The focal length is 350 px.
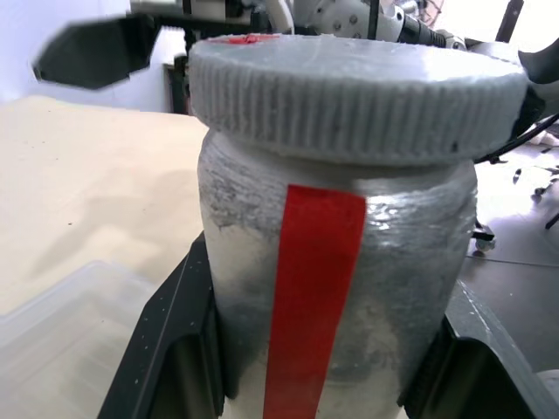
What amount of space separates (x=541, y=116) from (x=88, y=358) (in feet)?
1.254

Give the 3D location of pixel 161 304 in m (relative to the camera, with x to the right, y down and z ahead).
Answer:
(-0.021, 0.017, 0.062)

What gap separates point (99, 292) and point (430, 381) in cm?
24.3

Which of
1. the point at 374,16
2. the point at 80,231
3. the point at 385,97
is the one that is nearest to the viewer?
the point at 385,97

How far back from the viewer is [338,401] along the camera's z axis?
6.2 centimetres

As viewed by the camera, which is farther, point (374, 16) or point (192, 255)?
point (374, 16)

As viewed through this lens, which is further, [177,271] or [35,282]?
[35,282]

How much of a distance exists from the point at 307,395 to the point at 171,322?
0.090 feet

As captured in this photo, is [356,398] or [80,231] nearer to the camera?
[356,398]

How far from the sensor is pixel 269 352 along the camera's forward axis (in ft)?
0.192

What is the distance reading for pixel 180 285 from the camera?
0.065 meters

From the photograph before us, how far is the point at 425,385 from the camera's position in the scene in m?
0.064

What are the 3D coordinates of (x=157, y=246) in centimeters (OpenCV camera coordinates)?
(-10.6, 3.2, 30.1)

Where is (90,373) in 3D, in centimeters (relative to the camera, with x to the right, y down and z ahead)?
(-10.8, 9.3, 19.4)

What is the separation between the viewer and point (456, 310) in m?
0.063

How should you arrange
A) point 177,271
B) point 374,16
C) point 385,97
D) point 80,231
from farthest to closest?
point 80,231 → point 374,16 → point 177,271 → point 385,97

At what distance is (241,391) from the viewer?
0.066 m

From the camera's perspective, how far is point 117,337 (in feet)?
0.700

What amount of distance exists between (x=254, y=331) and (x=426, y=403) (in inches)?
1.44

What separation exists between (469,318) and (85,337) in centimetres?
22.4

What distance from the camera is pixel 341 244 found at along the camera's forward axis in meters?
0.057

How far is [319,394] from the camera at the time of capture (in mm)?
61

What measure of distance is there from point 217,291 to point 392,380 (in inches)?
1.40
